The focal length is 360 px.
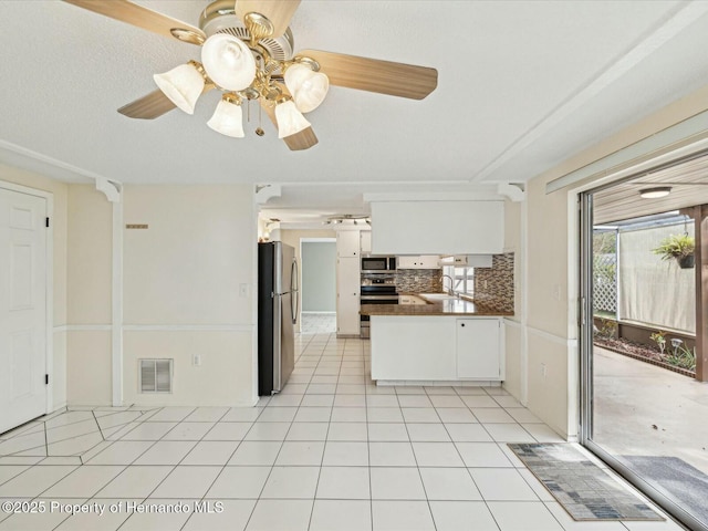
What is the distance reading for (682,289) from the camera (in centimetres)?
215

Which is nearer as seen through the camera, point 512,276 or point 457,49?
point 457,49

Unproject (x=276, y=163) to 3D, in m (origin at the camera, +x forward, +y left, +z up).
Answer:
(2.96, 0.65, 0.85)

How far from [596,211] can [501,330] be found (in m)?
1.68

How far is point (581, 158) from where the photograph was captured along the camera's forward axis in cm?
262

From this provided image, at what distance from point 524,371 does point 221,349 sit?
9.91 feet

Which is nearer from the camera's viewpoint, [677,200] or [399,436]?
[677,200]

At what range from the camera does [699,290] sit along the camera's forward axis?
2.04 m

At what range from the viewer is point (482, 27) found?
4.20ft

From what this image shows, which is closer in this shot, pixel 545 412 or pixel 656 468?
pixel 656 468

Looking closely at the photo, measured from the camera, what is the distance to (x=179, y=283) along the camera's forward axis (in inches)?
142

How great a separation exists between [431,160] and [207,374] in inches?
116

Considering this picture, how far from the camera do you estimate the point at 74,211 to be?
358 cm

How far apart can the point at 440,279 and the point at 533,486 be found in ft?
16.2

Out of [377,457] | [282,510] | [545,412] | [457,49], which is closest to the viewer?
[457,49]

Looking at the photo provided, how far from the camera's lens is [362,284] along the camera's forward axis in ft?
22.9

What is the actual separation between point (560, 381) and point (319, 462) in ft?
6.61

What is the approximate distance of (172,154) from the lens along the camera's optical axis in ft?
8.87

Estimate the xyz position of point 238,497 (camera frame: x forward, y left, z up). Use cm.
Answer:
(213, 69, -139)

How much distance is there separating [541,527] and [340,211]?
4.37m

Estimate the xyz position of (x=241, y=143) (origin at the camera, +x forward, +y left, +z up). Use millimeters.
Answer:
(2484, 783, 852)

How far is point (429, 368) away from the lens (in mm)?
4078

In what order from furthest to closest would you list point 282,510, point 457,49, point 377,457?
1. point 377,457
2. point 282,510
3. point 457,49
